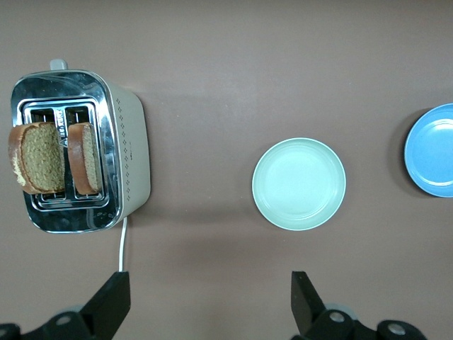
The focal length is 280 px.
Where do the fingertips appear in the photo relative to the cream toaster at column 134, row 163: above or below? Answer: Below.
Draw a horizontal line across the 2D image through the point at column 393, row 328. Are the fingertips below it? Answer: No.
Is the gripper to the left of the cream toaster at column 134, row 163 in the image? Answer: No
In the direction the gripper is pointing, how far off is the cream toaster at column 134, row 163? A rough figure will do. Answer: About 0.33 m.
